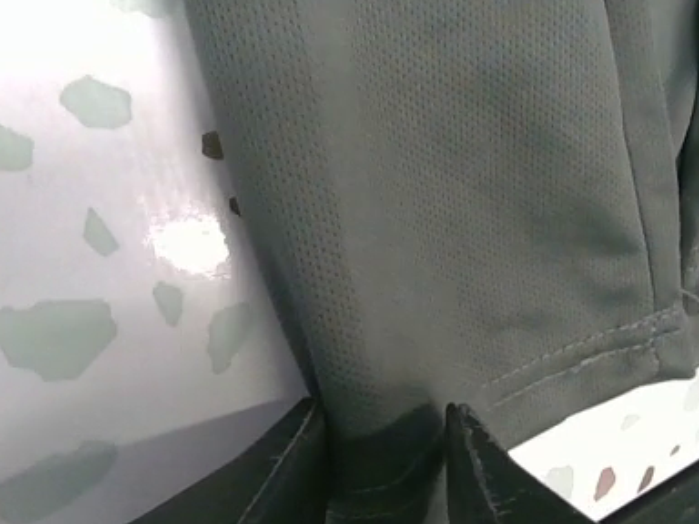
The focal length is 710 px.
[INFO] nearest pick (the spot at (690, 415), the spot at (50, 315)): spot at (50, 315)
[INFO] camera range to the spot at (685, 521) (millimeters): 226
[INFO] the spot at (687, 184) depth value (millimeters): 178
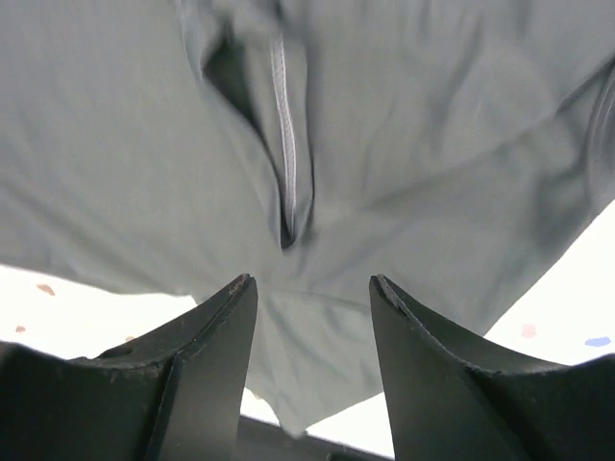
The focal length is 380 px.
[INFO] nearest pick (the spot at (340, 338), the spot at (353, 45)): spot at (353, 45)
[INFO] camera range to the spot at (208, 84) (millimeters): 189
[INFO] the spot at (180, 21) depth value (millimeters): 180
